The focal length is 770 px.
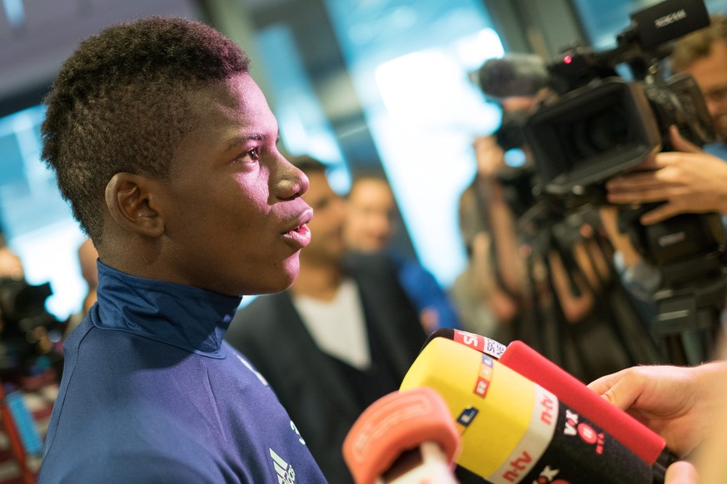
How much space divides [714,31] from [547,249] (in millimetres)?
803

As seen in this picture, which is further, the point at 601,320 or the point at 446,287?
the point at 446,287

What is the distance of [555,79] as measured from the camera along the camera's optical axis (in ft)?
5.42

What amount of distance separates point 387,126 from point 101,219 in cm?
340

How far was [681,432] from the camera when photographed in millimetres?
1106

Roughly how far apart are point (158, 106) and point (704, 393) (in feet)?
2.80

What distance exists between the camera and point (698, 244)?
156cm

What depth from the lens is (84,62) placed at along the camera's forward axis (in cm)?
101

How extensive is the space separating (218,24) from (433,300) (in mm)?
2205

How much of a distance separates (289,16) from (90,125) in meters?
3.63

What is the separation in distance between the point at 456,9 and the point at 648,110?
8.94ft

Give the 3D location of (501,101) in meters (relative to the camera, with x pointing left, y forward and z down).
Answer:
(-0.32, 1.78, -0.33)

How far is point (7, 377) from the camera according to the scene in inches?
103

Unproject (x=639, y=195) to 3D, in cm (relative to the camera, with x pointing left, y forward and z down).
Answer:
(-56, 156, -9)

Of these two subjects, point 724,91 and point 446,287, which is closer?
point 724,91

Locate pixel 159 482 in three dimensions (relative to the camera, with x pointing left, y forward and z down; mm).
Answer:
(209, 789, 247)

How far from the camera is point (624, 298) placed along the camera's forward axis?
2.42 m

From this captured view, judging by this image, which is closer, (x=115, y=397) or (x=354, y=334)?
(x=115, y=397)

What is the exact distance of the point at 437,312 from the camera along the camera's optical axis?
2934 mm

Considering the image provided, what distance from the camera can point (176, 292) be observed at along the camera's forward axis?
1.00m

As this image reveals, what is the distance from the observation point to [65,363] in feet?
3.29

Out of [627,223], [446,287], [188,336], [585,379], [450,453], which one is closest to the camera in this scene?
[450,453]

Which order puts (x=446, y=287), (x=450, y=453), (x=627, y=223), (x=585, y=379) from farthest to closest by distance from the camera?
1. (x=446, y=287)
2. (x=585, y=379)
3. (x=627, y=223)
4. (x=450, y=453)
